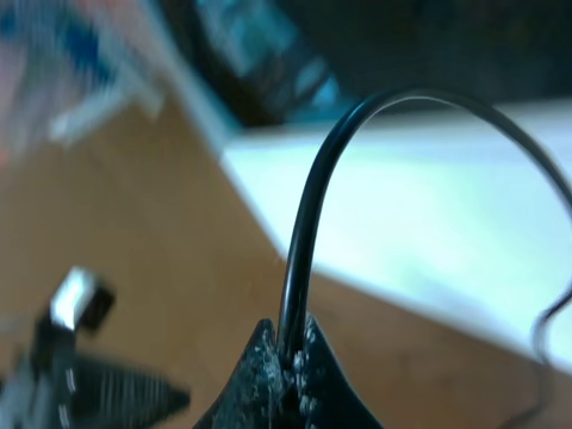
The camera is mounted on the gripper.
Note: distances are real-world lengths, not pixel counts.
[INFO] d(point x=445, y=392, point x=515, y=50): 49.3 cm
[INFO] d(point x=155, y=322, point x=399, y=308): 60.2 cm
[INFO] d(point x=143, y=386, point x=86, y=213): 75.1 cm
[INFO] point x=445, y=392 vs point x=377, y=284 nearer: point x=445, y=392
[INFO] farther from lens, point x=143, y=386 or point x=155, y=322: point x=155, y=322
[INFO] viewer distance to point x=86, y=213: 90.2 cm
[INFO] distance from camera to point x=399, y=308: 78.7 cm
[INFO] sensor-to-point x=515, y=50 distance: 40.9 cm
